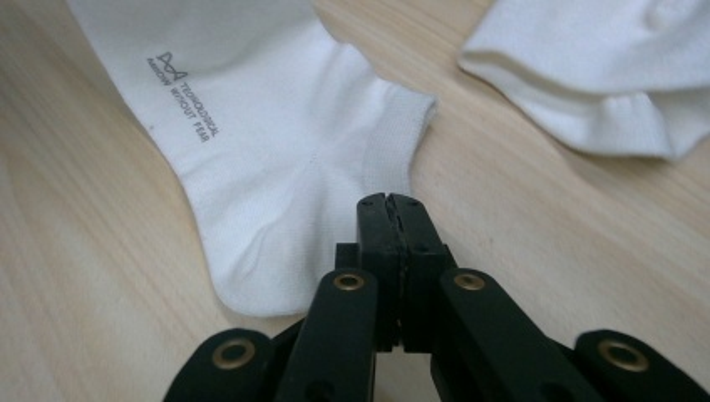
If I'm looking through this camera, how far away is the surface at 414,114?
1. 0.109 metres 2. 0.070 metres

1

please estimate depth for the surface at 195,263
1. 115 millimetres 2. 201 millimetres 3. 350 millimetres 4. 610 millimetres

1

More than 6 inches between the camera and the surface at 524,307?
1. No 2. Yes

1

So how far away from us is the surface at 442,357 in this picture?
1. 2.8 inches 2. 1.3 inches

1

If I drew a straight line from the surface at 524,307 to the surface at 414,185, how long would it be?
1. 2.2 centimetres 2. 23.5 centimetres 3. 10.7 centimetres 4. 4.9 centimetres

4

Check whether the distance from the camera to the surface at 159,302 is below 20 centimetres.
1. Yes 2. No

1

